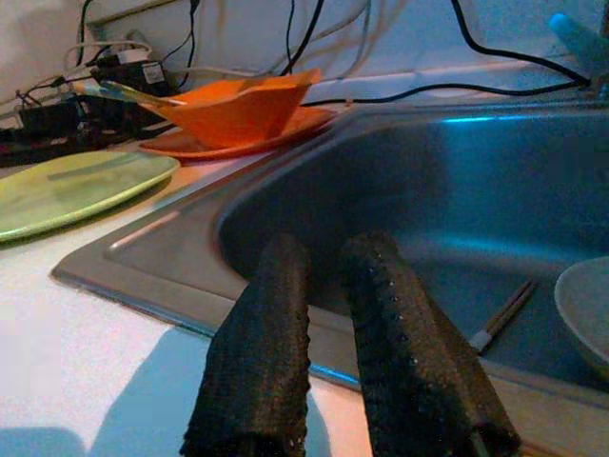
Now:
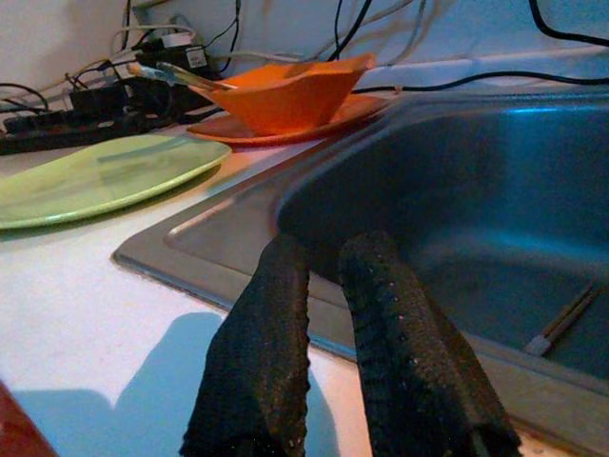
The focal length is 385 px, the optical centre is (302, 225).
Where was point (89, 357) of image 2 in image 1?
[17, 371]
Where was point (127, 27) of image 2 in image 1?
[82, 43]
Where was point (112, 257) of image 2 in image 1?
[51, 273]
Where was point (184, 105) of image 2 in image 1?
[141, 120]
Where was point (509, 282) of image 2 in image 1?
[456, 281]
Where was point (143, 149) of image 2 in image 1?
[95, 165]
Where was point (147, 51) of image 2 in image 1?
[103, 67]
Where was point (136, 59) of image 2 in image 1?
[91, 75]
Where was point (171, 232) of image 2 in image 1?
[112, 247]
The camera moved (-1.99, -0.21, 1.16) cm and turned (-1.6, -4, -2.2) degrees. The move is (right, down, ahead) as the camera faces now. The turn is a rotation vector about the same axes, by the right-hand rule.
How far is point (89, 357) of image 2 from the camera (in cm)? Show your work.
Same point in image 1: (17, 371)
Lens distortion: small
Corrected for the turn = (17, 371) rotated by (1.6, 4, 2.2) degrees = (54, 342)
Disparity in x = 54 - 89 = -35 px
Pixels from centre = 54 - 302 = -248 px
Depth = (focal length × move right - pixels from centre × move ahead) / disparity = (385 × (-1.99) - (-248) × 1.16) / (-35) = (-766.15 - (-287.68)) / (-35) = -478.47 / (-35) = 13.7 cm
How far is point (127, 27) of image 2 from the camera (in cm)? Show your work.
Same point in image 1: (82, 43)
Lens distortion: small
Corrected for the turn = (82, 43) rotated by (1.6, 4, 2.2) degrees = (121, 29)
Disparity in x = 121 - 127 = -6 px, too small to triangulate
Depth ≈ 78.5 cm
